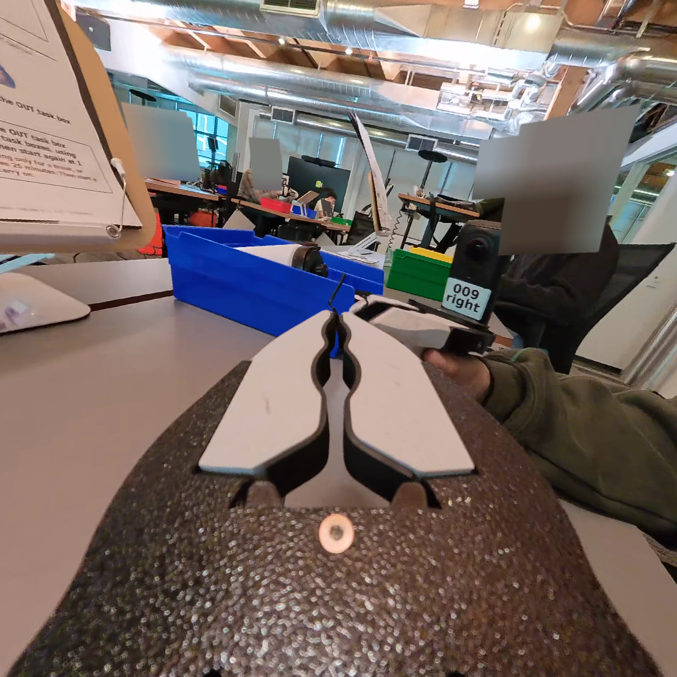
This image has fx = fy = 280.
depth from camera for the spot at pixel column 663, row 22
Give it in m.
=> 2.604 meters
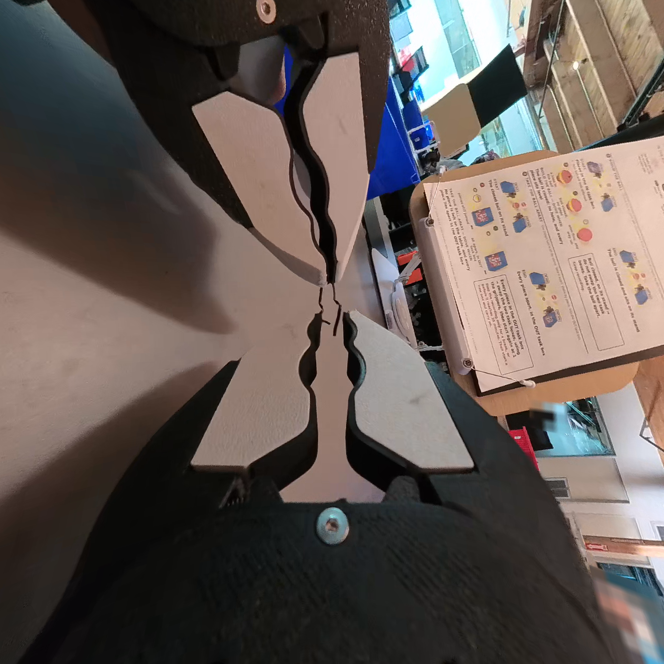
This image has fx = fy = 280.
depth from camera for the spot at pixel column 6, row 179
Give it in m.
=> 0.102 meters
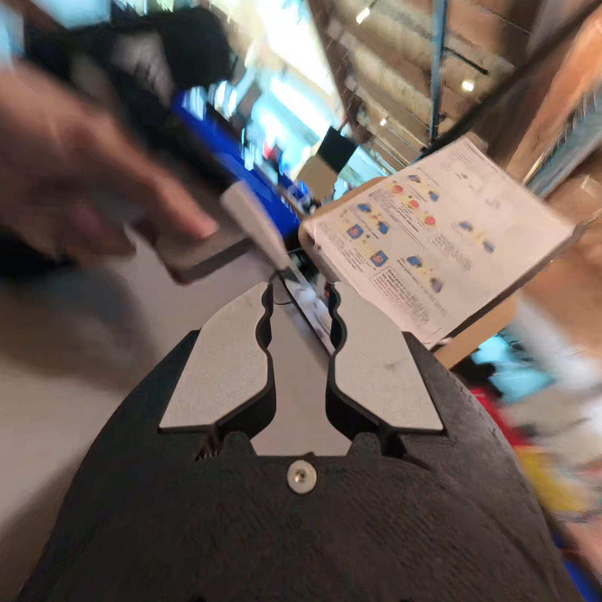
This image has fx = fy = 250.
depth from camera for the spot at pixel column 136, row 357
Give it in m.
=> 0.168 meters
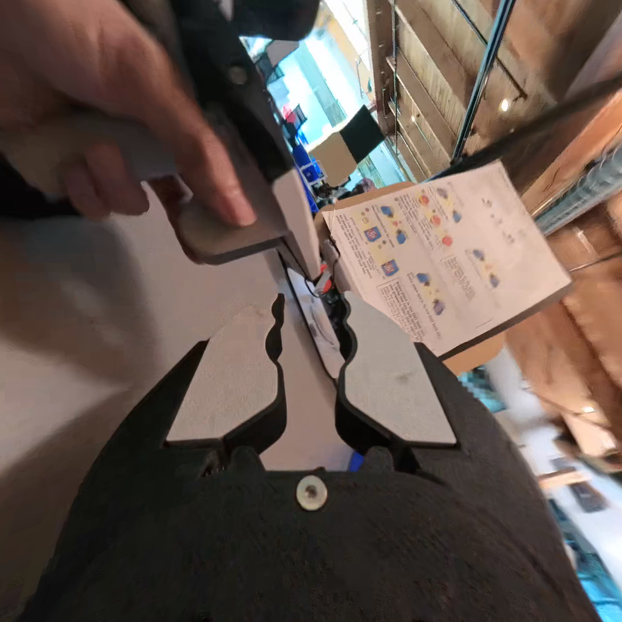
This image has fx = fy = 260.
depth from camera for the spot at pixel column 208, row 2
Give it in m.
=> 0.094 meters
